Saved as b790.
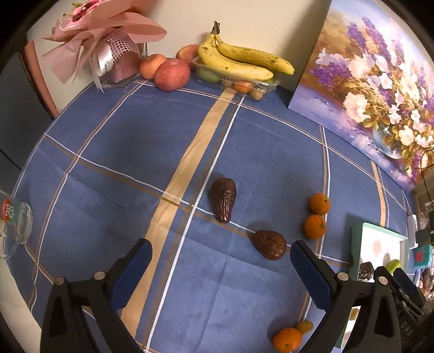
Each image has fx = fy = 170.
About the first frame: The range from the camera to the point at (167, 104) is 27.7 cm.
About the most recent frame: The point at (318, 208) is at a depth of 21.4 cm.
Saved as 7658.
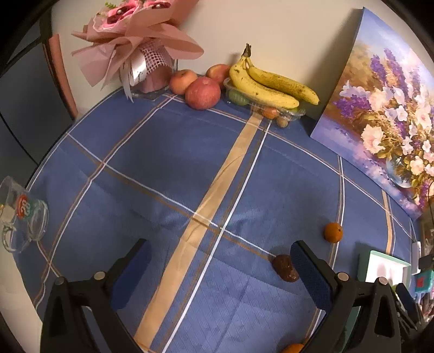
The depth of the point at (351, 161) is 32.3 cm.
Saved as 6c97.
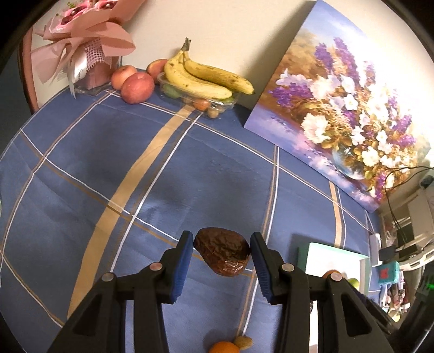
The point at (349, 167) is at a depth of 35.9 cm.
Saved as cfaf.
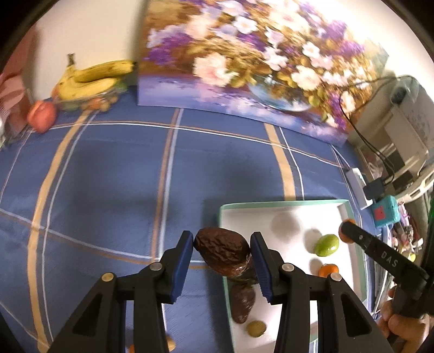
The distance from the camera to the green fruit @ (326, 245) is 21.5 cm.
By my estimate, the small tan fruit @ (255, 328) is 14.9 cm from the camera.
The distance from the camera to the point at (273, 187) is 27.1 cm.
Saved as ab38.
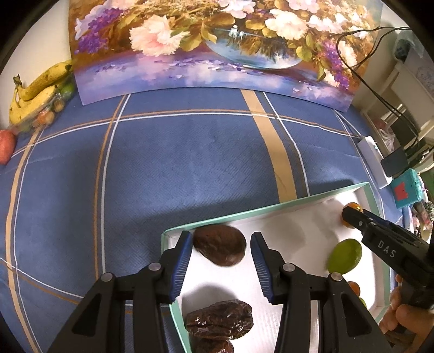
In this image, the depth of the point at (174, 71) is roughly 20.3 cm.
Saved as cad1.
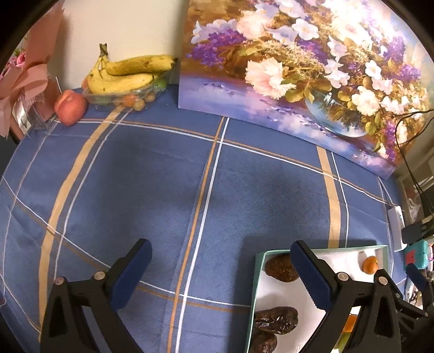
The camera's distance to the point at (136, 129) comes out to 25.0 cm.
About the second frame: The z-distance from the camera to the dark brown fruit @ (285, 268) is 18.6 cm.
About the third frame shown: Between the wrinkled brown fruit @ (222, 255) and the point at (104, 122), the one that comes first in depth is the wrinkled brown fruit @ (222, 255).
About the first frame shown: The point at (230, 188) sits 19.5 cm from the camera.
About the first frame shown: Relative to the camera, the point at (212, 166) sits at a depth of 23.4 cm.
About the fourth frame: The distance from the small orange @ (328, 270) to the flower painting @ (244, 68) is 38.9 cm.
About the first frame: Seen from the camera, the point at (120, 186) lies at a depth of 20.5 cm.
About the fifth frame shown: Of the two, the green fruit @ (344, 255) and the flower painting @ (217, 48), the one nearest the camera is the green fruit.
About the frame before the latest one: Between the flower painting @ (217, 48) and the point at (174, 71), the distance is 7.5 cm.
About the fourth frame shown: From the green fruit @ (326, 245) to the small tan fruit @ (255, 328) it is 16.4 cm.
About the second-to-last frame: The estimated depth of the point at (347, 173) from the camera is 21.3 cm.
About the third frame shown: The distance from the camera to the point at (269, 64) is 30.4 cm.
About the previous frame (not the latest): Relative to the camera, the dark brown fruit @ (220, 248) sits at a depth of 11.1 cm.
